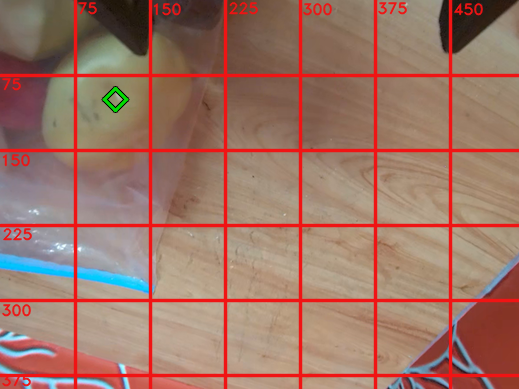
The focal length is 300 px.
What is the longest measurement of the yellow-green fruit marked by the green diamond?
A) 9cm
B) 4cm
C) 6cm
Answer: A
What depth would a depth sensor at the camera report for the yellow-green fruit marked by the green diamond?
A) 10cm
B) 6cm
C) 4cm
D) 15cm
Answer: D
